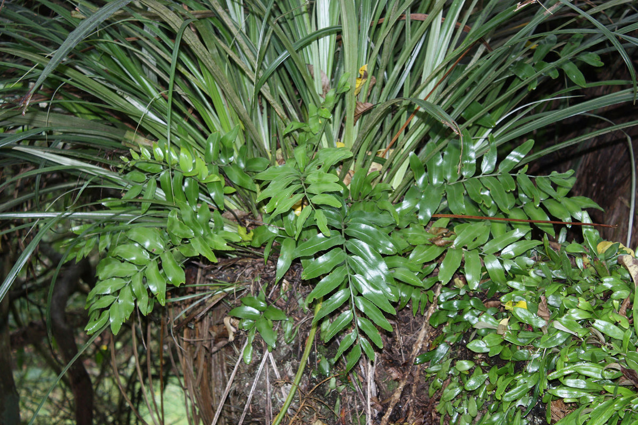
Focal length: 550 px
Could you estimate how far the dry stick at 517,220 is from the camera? About 41.2 inches.
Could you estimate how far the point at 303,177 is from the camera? About 37.4 inches.
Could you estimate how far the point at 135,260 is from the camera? About 39.4 inches.
